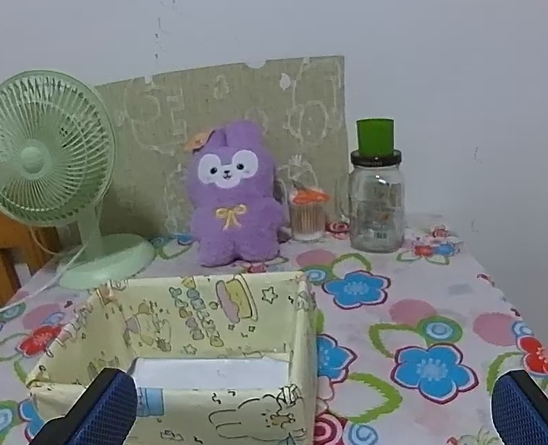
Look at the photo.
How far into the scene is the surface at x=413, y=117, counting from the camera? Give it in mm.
670 mm
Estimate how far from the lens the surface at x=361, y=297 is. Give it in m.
0.496 m
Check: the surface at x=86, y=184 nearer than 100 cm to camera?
yes
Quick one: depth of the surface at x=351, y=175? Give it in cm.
60.2 cm
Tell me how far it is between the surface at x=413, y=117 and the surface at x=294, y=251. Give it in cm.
29.6 cm
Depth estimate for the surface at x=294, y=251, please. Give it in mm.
637 mm
